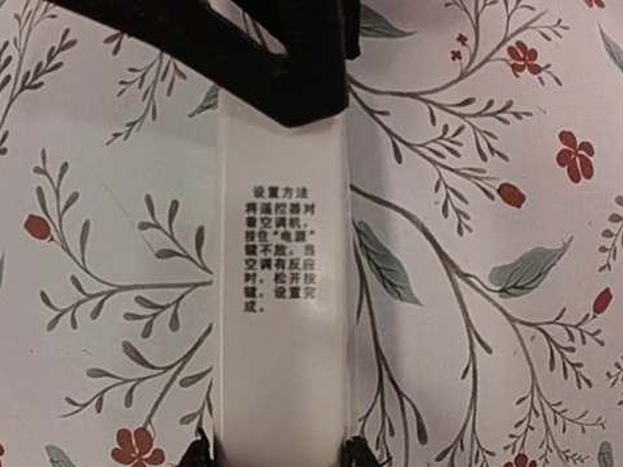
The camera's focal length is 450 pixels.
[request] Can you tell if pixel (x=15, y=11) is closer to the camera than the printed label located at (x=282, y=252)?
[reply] Nope.
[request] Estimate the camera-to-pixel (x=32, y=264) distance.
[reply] Approx. 122 millimetres.
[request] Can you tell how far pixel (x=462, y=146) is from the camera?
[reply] Approx. 127 millimetres.
